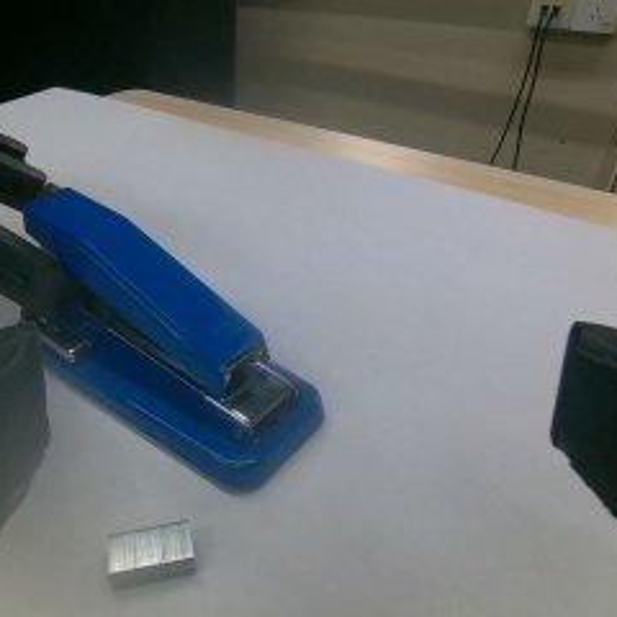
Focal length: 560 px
Tell me the actual length of the staples.
Answer:
2.4 cm
How far is the stapler from me, looking through this camera?
Answer:
18.7 cm
How far off is the staples from whoever took this picture?
Answer:
15.7 cm
